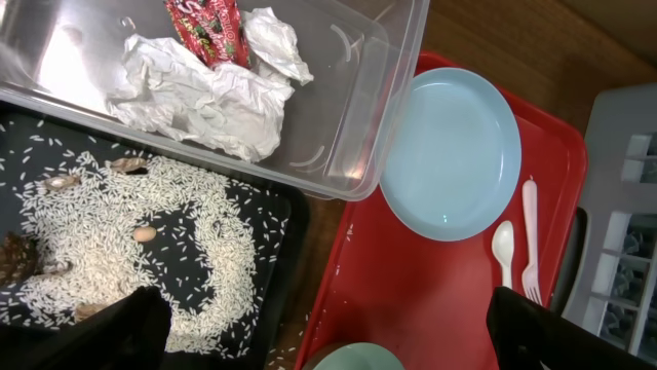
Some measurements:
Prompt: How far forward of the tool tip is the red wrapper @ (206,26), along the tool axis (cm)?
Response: 22.9

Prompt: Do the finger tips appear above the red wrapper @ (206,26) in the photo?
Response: Nope.

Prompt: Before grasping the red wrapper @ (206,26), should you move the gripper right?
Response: Nope.

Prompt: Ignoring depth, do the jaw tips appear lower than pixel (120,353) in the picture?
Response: Nope.

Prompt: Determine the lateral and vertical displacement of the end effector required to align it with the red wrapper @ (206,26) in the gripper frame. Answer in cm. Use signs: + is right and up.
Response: -10.0, 7.0

